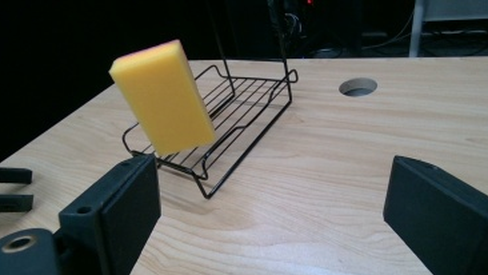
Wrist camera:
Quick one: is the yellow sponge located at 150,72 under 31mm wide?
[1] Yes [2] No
[2]
